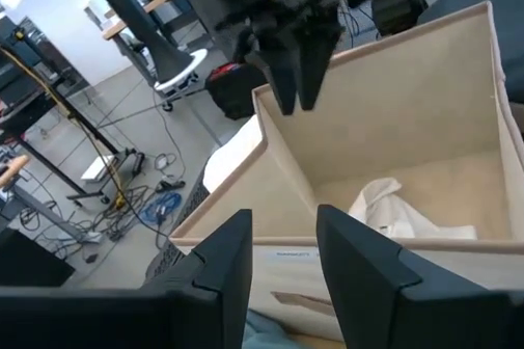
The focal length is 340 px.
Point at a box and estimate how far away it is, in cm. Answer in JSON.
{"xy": [415, 153], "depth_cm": 48.3}
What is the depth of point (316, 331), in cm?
37.7
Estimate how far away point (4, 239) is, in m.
2.30
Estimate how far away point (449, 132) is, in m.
0.45
